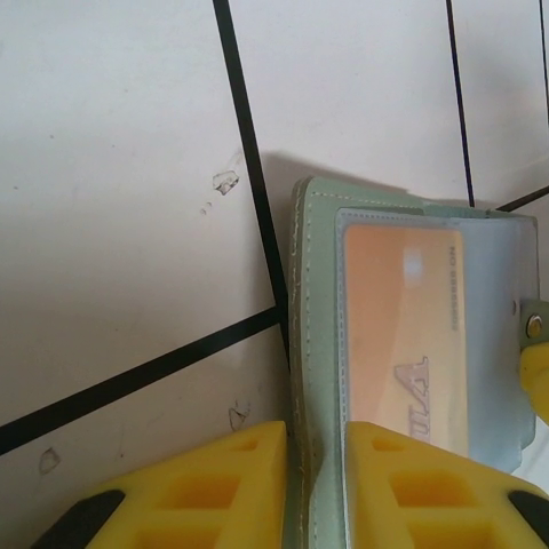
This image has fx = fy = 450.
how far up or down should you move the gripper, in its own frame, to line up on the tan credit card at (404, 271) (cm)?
Up 2.2 cm.
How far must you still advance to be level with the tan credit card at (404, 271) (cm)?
3.6 cm.
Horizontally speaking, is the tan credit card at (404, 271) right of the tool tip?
Yes.
